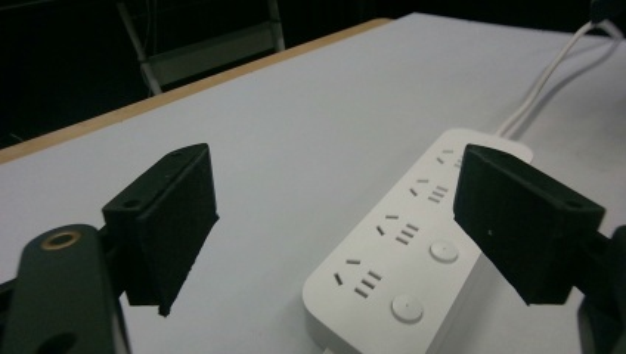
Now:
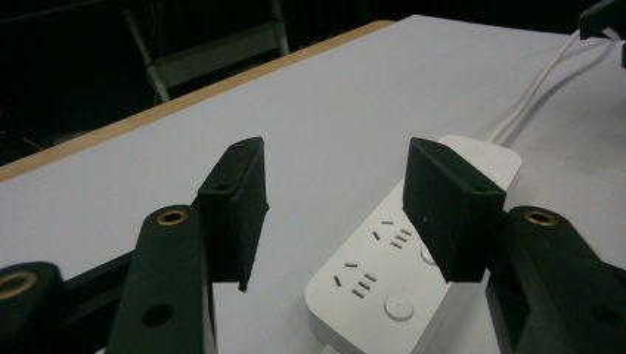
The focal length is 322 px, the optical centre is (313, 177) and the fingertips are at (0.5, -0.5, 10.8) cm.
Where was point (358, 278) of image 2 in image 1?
[360, 275]
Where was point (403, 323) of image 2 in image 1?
[412, 326]
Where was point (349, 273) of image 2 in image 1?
[351, 270]
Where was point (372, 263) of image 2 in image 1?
[377, 259]
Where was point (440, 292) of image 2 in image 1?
[453, 291]
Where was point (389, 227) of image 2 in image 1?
[394, 222]
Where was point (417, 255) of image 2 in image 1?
[425, 252]
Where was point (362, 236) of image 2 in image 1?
[364, 232]
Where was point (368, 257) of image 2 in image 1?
[372, 253]
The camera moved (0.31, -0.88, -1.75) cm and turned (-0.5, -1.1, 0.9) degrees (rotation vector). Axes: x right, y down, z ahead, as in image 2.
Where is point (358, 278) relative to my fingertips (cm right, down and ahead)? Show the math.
Match in image 1: (360, 275)
Lens distortion: small
Without the rotation = (360, 275) rotated by (0.5, 1.1, -0.9) degrees = (368, 271)
Disparity in x = 368 - 358 = 10 px
Pixels from centre = 368 - 313 = 55 px
Depth = (focal length * move right - pixels from centre * move ahead) / disparity = (322 * 0.31 - 55 * (-1.75)) / 10 = (99.82 - (-96.25)) / 10 = 196.07 / 10 = 19.6 cm
Right of the camera = (x - centre x) * depth / focal length = (358 - 313) * 19.6 / 322 = 2.7 cm
Down from the camera = (y - centre y) * depth / focal length = (278 - 177) * 19.6 / 322 = 6.1 cm
Offset = (right, down, depth) - fingertips = (2.7, 6.1, 19.6) - (0.5, -0.5, 10.8) = (2.2, 6.6, 8.8) cm
Between the fingers? no
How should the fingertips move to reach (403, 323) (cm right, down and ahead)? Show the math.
Match in image 1: (412, 326)
Lens distortion: small
Without the rotation = (412, 326) rotated by (0.5, 1.1, -0.9) degrees = (421, 322)
Disparity in x = 421 - 403 = 18 px
Pixels from centre = 421 - 313 = 108 px
Depth = (focal length * move right - pixels from centre * move ahead) / disparity = (322 * 0.31 - 108 * (-1.75)) / 18 = (99.82 - (-189)) / 18 = 288.82 / 18 = 16.0 cm
Right of the camera = (x - centre x) * depth / focal length = (403 - 313) * 16.0 / 322 = 4.5 cm
Down from the camera = (y - centre y) * depth / focal length = (323 - 177) * 16.0 / 322 = 7.3 cm
Offset = (right, down, depth) - fingertips = (4.5, 7.3, 16.0) - (0.5, -0.5, 10.8) = (4.0, 7.8, 5.2) cm
Between the fingers? no
